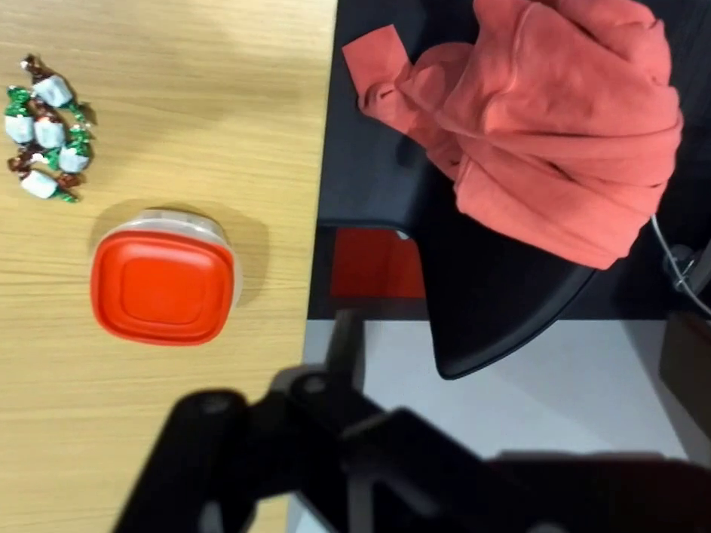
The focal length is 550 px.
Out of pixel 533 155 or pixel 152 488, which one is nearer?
pixel 152 488

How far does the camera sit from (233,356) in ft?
2.168

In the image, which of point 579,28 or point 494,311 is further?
point 494,311

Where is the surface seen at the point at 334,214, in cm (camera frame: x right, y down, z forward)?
(-3.3, -8.5, 90.8)

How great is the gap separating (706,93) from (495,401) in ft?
3.262

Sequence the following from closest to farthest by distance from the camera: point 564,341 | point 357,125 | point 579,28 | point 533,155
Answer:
1. point 579,28
2. point 533,155
3. point 357,125
4. point 564,341

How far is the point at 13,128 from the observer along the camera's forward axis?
1.562 feet

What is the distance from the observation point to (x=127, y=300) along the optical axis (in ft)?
1.674

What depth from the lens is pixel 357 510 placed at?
0.325ft

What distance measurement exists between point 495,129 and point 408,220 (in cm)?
35.5

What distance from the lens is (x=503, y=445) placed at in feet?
4.115

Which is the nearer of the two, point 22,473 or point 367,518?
point 367,518

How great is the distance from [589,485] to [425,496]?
0.028m

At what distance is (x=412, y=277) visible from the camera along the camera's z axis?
1.589 meters

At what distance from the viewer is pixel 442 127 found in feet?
2.391

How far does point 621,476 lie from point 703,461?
4.738 feet

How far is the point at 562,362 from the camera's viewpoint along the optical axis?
58.98 inches

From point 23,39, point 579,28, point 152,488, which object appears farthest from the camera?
point 579,28

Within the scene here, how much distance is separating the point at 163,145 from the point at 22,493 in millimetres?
506

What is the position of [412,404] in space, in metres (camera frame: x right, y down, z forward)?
(0.139, 0.338, 1.347)

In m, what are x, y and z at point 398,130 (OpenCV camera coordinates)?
(0.065, -0.204, 0.831)

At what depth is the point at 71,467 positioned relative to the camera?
718 mm

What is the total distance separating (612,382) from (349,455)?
1546 millimetres
